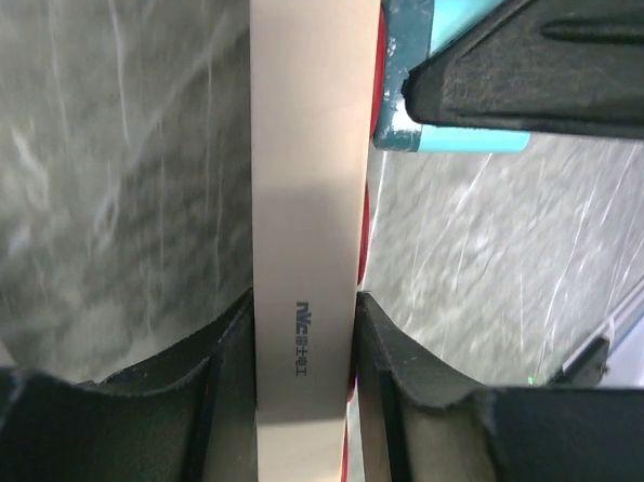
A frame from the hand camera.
Looking through the camera, pixel (389, 474) is about 2.5 inches away.
In this image, the depth of pixel (498, 136) is roughly 4.7 inches.
Between pixel (337, 454) and pixel (498, 136), the distance is 4.3 inches.
Of pixel (337, 454) and pixel (345, 138), the lower depth value goes to pixel (345, 138).
In camera coordinates, pixel (94, 88) has a depth of 4.5 inches.
Pixel (267, 331) is at a depth of 4.6 inches.
Pixel (161, 5) sits 4.6 inches from the camera.
